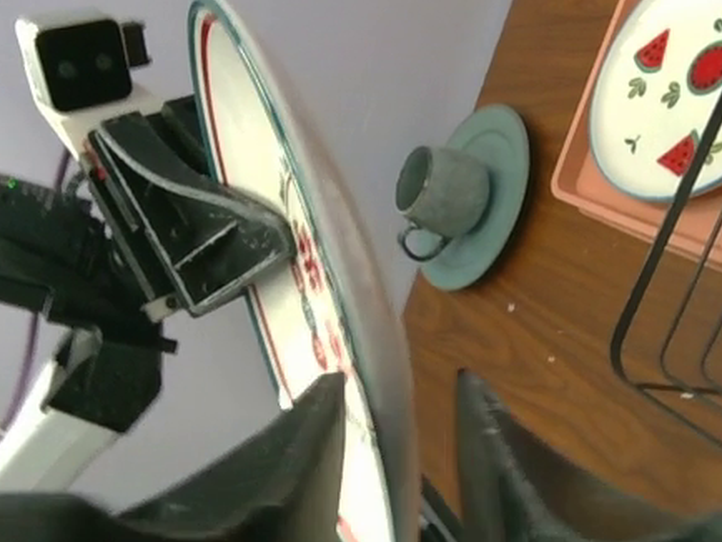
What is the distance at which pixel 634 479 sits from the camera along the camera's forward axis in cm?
46.9

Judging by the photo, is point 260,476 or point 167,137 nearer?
point 260,476

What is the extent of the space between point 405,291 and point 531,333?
0.929 ft

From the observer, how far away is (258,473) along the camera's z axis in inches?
3.50

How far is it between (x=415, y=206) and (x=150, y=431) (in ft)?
1.486

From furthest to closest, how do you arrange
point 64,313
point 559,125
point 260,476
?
point 559,125 > point 64,313 > point 260,476

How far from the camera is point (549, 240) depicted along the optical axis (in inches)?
24.87

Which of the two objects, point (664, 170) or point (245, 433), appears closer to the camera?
point (664, 170)

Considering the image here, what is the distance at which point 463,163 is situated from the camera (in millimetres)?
720

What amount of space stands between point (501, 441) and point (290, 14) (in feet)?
2.451

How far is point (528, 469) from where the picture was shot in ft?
0.268

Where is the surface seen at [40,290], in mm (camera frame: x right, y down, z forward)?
(-180, 11, 380)

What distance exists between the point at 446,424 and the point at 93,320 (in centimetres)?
43.0

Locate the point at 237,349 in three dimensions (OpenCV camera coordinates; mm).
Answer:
(-159, 103, 856)

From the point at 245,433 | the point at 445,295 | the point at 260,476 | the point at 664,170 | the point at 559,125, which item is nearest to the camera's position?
the point at 260,476

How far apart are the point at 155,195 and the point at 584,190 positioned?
1.287 feet

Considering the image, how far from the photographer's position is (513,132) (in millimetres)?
706

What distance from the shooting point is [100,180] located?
321 mm

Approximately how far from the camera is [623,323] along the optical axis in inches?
14.78

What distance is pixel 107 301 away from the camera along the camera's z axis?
1.311 ft

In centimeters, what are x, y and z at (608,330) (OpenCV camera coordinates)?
(20.6, 4.9, 53.2)

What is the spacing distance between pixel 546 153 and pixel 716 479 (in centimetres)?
36.9

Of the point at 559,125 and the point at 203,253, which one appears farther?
the point at 559,125
